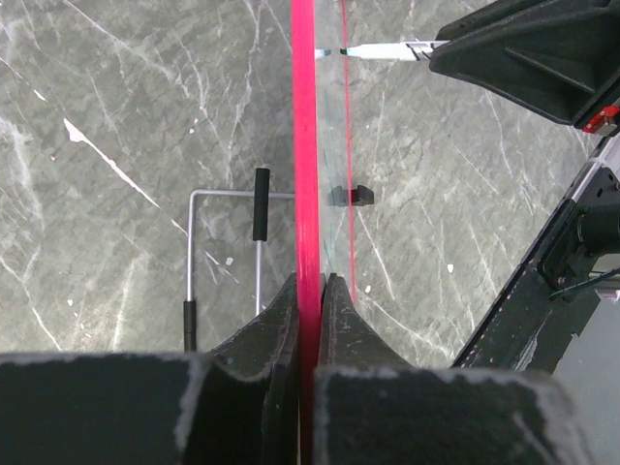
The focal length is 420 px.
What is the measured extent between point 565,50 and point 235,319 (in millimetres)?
314

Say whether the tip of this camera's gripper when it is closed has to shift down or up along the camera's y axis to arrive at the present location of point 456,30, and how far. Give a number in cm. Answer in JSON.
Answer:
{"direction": "up", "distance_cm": 12.3}

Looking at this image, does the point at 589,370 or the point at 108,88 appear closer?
the point at 108,88

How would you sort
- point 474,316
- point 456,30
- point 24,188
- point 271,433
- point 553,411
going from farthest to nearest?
1. point 474,316
2. point 24,188
3. point 456,30
4. point 271,433
5. point 553,411

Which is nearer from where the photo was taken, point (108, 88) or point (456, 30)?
point (456, 30)

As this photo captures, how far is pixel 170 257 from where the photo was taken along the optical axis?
368 mm

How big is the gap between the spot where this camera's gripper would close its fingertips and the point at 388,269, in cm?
29.9

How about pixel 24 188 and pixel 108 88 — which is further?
pixel 108 88

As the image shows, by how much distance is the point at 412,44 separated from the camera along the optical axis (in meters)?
0.22

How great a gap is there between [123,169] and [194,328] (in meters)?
0.15

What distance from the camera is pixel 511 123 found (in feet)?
1.69

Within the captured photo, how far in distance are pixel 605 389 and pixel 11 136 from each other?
27.99 inches

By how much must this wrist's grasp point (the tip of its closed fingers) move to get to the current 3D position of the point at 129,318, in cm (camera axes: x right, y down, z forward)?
(-15.2, 5.2, 20.3)

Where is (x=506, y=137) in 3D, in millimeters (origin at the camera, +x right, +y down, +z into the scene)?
(247, -120, 510)

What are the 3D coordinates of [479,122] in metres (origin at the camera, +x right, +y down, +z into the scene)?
(0.206, -0.134, 0.496)

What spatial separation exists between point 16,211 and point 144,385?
369 mm

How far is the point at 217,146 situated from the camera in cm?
38.9

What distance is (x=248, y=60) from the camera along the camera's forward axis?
16.01 inches

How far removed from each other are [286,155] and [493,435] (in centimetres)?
39.3

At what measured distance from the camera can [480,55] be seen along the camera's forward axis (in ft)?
0.67

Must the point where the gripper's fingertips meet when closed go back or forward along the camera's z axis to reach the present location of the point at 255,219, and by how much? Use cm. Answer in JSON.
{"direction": "forward", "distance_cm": 23.9}

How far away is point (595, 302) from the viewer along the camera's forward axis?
1.744 ft

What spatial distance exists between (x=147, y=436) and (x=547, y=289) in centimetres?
57.0

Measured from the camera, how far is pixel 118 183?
35.9 centimetres

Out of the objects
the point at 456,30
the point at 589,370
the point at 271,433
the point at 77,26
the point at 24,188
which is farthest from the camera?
the point at 589,370

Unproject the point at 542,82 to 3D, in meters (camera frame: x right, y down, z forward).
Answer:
(0.117, -0.076, 0.203)

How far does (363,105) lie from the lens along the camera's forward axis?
44.5 cm
